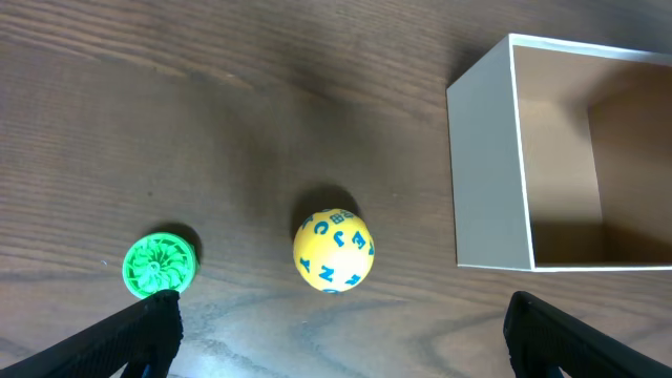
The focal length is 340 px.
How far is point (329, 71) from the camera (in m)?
0.343
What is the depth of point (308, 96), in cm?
33.4
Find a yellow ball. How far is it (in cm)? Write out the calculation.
Location: (332, 239)
Edge pixels: (334, 209), (334, 292)
Size in pixels = 292 - 209 = 83 px
Physical size ≈ 6.3 cm
Depth = focal length · physical size / size in pixels = 340 · 6.3 / 83 = 25.8 cm
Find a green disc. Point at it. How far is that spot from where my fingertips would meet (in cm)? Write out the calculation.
Where the fingertips would meet: at (334, 310), depth ≈ 9.5 cm
Green disc: at (160, 268), depth ≈ 25.6 cm
Forward = object depth - fingertip depth = 25.6 - 9.5 = 16.1 cm
Right of the fingertips ≈ -13.3 cm
Down from the fingertips ≈ 2.6 cm
Distance = √(forward² + right² + down²) = √(16.1² + (-13.3)² + 2.6²) = 21.0 cm
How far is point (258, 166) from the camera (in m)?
0.313
